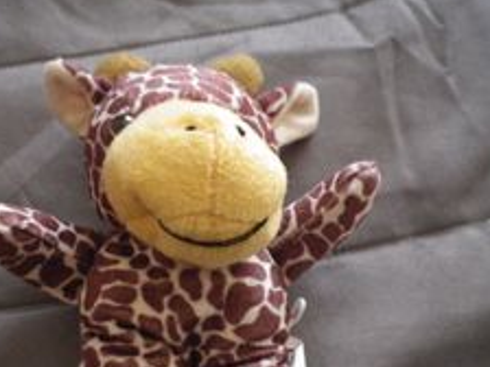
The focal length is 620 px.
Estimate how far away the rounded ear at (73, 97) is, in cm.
26.4
